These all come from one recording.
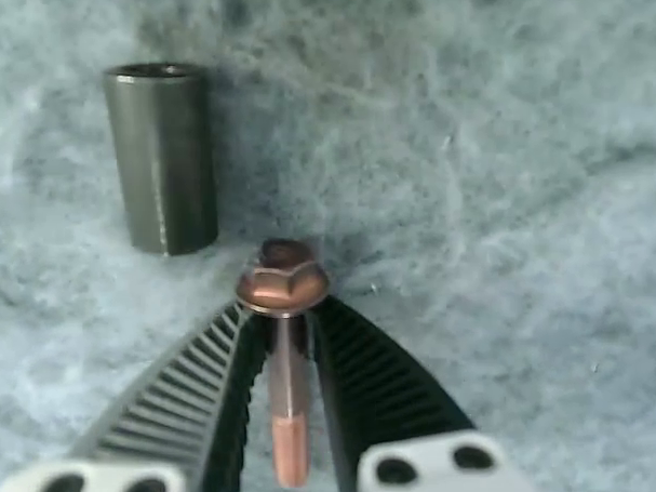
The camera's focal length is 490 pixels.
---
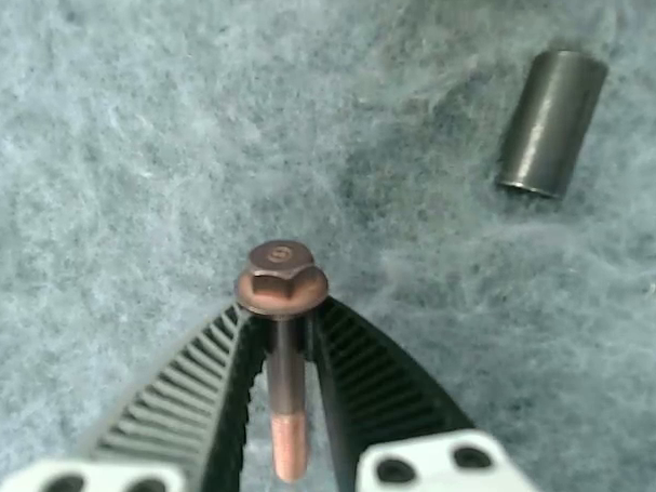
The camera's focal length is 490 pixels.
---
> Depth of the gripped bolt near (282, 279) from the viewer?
about 0.104 metres
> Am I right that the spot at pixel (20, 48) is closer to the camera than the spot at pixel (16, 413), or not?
yes
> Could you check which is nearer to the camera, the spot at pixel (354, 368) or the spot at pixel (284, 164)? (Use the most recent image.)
the spot at pixel (354, 368)
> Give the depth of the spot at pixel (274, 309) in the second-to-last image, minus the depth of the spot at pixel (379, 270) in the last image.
-0.022 metres
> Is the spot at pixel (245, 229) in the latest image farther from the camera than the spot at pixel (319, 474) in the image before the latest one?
no
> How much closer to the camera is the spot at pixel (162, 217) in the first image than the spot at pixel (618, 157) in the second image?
0.033 metres
